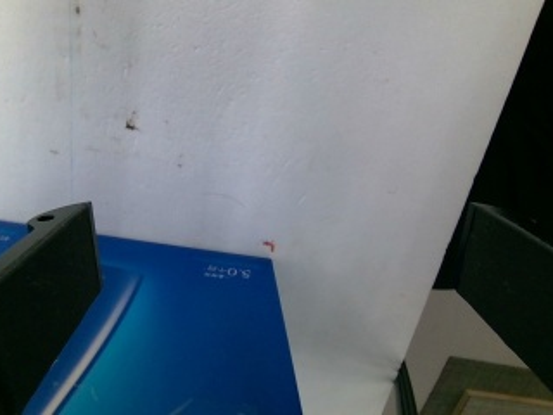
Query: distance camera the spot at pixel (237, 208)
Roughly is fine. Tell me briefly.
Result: I'd estimate 0.28 m.
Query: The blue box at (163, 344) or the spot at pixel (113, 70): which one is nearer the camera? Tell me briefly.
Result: That would be the blue box at (163, 344).
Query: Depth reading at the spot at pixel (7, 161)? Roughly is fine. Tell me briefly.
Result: 0.24 m.
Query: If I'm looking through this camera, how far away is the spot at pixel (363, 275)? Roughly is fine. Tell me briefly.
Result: I'd estimate 0.32 m.
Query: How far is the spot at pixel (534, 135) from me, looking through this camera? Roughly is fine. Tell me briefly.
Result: It's about 0.38 m away.
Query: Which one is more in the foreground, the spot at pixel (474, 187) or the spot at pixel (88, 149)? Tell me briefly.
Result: The spot at pixel (88, 149) sits closer.
